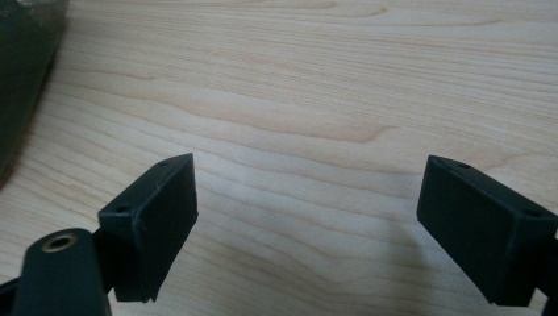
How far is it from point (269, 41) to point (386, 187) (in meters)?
0.114

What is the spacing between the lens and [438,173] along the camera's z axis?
0.276 ft

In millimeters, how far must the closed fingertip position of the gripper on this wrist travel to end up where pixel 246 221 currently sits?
28

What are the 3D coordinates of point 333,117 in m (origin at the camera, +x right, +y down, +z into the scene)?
(0.027, -0.020, 0.139)

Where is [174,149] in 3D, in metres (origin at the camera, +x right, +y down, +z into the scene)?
(-0.050, -0.004, 0.138)

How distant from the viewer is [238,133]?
139 millimetres

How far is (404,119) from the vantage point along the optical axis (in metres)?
0.134

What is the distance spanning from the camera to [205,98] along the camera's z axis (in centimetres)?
15.5

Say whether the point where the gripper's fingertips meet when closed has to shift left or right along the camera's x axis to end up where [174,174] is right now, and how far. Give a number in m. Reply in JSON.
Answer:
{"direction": "left", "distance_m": 0.038}

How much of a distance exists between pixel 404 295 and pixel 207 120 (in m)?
0.114

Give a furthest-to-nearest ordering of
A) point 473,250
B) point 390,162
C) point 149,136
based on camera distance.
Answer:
point 149,136 → point 390,162 → point 473,250

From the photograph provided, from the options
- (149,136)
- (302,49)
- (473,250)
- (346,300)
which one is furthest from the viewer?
(302,49)

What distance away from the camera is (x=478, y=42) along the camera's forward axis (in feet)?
0.518

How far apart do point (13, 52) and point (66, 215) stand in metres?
0.121

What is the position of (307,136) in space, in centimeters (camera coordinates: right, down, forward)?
(1.4, -1.1, 13.5)

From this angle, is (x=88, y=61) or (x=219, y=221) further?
(x=88, y=61)

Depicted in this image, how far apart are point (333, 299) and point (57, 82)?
0.649 ft

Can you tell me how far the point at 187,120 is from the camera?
0.483 ft

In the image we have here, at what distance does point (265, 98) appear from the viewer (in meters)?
0.150

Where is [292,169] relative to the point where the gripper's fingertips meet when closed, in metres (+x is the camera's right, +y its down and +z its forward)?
(-0.002, -0.004, 0.013)

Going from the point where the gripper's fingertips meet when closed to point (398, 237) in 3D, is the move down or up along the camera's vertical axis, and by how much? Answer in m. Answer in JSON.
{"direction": "down", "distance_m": 0.021}

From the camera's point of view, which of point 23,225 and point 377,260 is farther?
point 23,225

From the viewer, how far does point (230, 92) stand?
15.5cm

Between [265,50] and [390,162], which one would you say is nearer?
[390,162]

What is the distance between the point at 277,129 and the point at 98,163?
0.088m

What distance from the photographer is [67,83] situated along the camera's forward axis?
0.568 ft

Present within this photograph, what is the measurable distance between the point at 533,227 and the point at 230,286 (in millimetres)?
88
